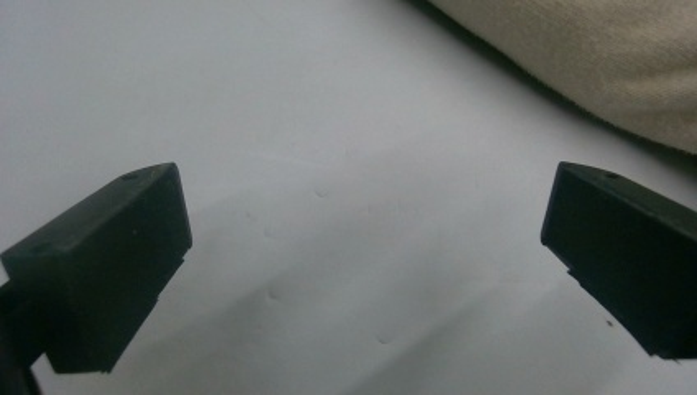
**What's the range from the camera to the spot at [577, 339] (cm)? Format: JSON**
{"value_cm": 10.6}

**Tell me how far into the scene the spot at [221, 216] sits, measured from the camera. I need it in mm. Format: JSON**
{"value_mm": 120}

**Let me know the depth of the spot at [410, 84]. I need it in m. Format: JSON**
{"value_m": 0.163}

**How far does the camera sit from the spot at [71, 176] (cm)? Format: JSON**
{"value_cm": 12.7}

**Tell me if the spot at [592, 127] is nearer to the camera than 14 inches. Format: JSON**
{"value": true}

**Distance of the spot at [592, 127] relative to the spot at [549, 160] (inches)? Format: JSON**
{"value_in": 1.3}

